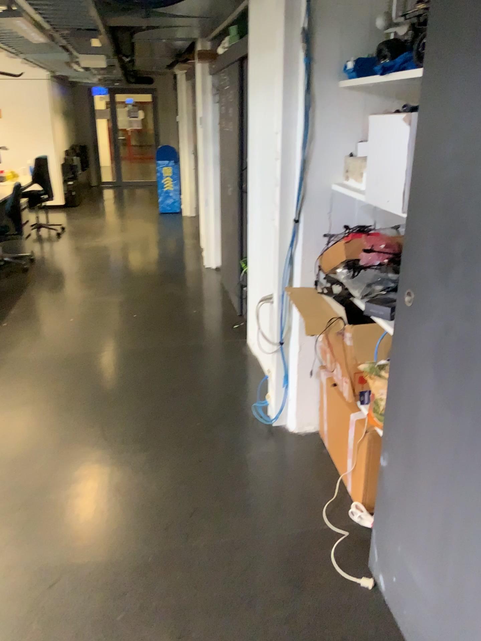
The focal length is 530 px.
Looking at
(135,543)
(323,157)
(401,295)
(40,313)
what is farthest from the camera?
(40,313)

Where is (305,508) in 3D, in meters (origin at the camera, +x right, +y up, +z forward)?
(0.27, -0.81, 2.21)

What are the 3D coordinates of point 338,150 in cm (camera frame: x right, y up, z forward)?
(42, 69, 227)

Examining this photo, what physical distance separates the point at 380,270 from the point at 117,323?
2631 millimetres

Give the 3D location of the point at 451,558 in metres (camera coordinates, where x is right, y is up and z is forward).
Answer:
(0.53, -0.62, 1.34)

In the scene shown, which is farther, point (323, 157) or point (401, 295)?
point (323, 157)

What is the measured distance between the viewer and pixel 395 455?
1.64 meters

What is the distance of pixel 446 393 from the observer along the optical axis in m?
1.32

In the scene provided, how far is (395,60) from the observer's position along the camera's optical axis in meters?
1.73

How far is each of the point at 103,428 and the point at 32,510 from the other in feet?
2.11

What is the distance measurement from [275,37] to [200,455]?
190 cm

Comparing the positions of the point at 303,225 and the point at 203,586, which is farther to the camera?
the point at 303,225

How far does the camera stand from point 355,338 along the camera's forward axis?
79.4 inches

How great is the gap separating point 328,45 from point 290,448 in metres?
1.82

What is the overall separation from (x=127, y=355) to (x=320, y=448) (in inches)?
62.7

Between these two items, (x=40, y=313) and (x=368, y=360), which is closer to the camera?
(x=368, y=360)

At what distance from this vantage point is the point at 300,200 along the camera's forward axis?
7.83 ft

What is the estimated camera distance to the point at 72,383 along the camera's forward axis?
10.8 feet

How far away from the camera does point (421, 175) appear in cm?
136

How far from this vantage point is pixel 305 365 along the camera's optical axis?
263 centimetres

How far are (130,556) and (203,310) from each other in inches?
106

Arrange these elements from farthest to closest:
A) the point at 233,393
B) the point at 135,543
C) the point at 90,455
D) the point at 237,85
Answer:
the point at 237,85
the point at 233,393
the point at 90,455
the point at 135,543

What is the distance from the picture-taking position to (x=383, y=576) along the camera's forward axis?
1.74 meters
